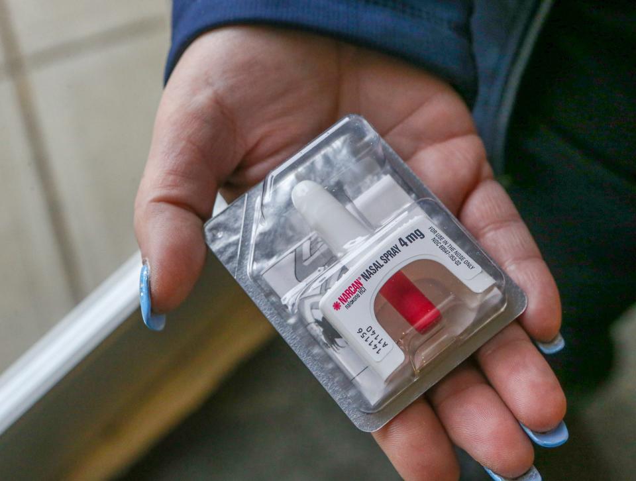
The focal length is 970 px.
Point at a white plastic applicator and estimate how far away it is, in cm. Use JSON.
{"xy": [350, 236], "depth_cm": 31.6}
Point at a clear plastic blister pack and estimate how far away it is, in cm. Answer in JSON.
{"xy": [364, 271], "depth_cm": 30.6}
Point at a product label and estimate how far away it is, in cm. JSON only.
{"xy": [374, 275], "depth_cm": 30.7}
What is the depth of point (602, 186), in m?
0.39
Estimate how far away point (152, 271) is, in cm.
31.3
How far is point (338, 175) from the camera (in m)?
0.34
